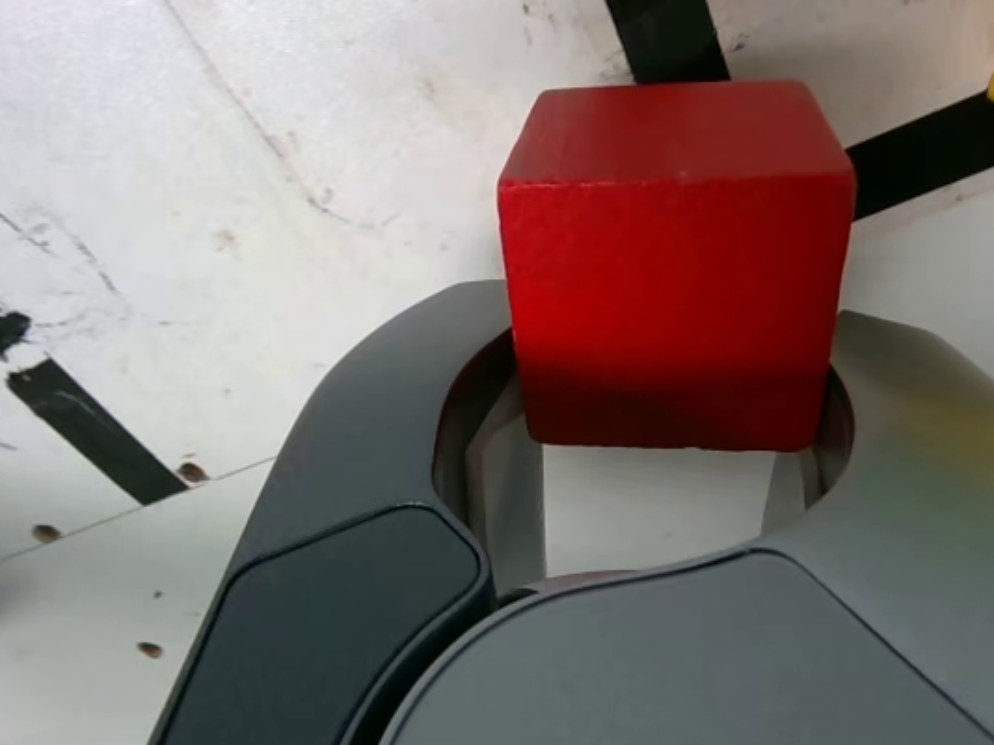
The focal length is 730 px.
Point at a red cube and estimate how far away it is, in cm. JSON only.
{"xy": [678, 216], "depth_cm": 8.2}
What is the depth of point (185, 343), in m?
0.197
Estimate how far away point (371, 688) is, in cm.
6.1
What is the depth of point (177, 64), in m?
0.153
